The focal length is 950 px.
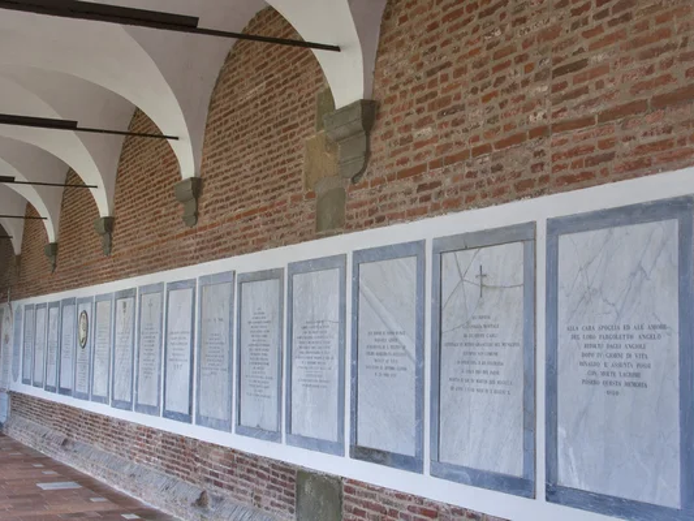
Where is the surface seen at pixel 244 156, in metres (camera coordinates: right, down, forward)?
(-0.87, -0.88, 8.02)

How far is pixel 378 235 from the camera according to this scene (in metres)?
5.86

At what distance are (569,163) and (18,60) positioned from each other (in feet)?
20.4

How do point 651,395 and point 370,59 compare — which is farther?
point 370,59

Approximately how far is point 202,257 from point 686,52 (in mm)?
5614

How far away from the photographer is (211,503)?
8.13m

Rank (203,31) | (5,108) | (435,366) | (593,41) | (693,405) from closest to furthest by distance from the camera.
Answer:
1. (693,405)
2. (593,41)
3. (435,366)
4. (203,31)
5. (5,108)

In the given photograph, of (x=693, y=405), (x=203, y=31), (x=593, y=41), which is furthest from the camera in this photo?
(x=203, y=31)

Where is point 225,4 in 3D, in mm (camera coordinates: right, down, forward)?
(-1006, -2126, 7861)

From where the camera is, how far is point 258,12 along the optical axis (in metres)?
7.94

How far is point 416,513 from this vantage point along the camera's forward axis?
5351 mm

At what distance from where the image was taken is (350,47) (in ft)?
20.1

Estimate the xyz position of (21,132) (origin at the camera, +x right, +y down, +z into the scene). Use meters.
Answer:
(-3.97, -1.56, 11.55)

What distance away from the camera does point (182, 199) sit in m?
9.10

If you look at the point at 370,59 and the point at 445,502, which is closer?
the point at 445,502

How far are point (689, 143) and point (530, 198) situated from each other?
37.1 inches

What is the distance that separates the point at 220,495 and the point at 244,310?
1619 millimetres

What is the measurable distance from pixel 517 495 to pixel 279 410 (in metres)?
2.79

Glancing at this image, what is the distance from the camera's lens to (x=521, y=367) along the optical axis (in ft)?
15.1

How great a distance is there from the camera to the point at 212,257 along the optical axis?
27.9 feet

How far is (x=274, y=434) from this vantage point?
23.2ft

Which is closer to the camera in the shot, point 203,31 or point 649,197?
point 649,197

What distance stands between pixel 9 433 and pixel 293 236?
37.6 feet
